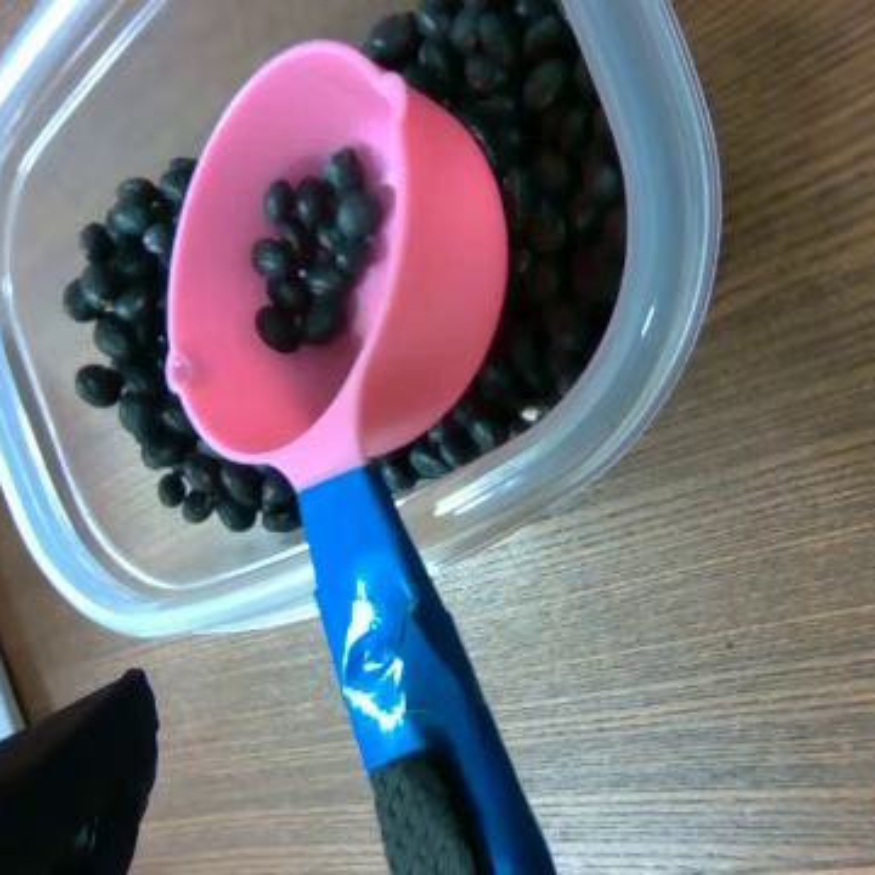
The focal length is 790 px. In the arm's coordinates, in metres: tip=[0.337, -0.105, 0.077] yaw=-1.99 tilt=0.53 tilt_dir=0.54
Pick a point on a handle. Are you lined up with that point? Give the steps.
Handle: pixel (426, 730)
Spot straight below the gripper: (709, 544)
Error right in the picture ≈ -0.015 m
Error up in the picture ≈ -0.003 m
Picture right, in the arm's axes = (cos(yaw), sin(yaw)) = (cos(-1.99), sin(-1.99)) = (-0.407, -0.913)
Picture up, in the arm's axes = (-sin(yaw), cos(yaw)) = (0.913, -0.407)
Move = error right × picture right + error up × picture up = -0.015 × (-0.407, -0.913) + (-0.003) × (0.913, -0.407) = (0.003, 0.015) m
New position = tip + move = (0.337, -0.105) + (0.003, 0.015) = (0.340, -0.090) m
Length of the move = √(0.003² + 0.015²) = 0.015 m
Lined up (within 0.02 m)? 0.015 < 0.02, so yes
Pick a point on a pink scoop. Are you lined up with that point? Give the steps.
Pink scoop: pixel (426, 292)
Spot straight below the gripper: (709, 544)
Error right in the picture ≈ -0.030 m
Error up in the picture ≈ 0.052 m
Picture right, in the arm's axes = (cos(yaw), sin(yaw)) = (cos(-1.99), sin(-1.99)) = (-0.407, -0.913)
Picture up, in the arm's axes = (-sin(yaw), cos(yaw)) = (0.913, -0.407)
Move = error right × picture right + error up × picture up = -0.030 × (-0.407, -0.913) + 0.052 × (0.913, -0.407) = (0.060, 0.006) m
New position = tip + move = (0.337, -0.105) + (0.060, 0.006) = (0.397, -0.099) m
Length of the move = √(0.060² + 0.006²) = 0.060 m
Lined up (within 0.02 m)? 0.060 ≥ 0.02, so no
